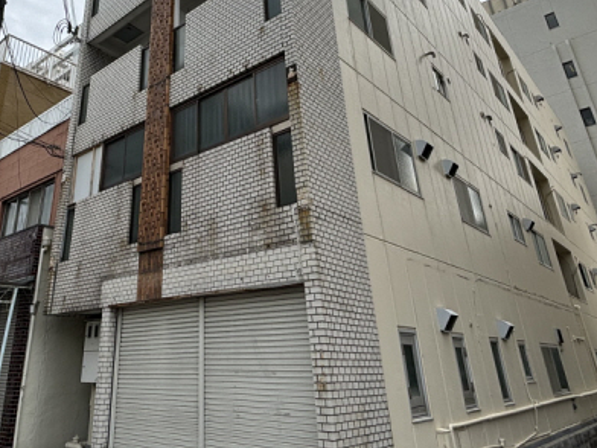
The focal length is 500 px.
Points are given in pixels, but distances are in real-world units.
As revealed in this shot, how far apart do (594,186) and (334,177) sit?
3853 centimetres

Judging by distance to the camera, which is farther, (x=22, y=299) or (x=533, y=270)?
(x=533, y=270)

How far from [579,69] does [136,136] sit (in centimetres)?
4183

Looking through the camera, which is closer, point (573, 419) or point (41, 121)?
point (41, 121)

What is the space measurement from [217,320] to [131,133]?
15.6 feet

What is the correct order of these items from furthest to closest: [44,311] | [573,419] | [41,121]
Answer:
[573,419] → [41,121] → [44,311]

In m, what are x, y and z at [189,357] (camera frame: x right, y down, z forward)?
(-1.87, 2.12, 8.60)

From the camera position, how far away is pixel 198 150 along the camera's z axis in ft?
30.1

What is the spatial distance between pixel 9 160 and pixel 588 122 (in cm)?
4114

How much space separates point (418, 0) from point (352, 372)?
11235mm

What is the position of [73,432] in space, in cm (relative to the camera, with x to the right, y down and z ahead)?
(-540, 482, 1212)

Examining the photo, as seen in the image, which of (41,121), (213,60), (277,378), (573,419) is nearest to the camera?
(277,378)

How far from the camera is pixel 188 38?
32.5ft

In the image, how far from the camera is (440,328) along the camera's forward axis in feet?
32.6

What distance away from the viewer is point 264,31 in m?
8.62

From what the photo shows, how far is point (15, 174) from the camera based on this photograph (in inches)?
558

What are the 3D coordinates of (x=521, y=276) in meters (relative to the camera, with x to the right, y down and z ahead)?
(5.97, 1.22, 15.80)

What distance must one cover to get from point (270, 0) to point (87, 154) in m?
5.83

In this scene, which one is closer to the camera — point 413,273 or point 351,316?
point 351,316

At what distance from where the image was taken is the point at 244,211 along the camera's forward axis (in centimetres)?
812

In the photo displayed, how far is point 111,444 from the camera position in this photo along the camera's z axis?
921 cm

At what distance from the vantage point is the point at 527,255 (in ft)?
56.6

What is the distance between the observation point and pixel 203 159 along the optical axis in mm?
8905
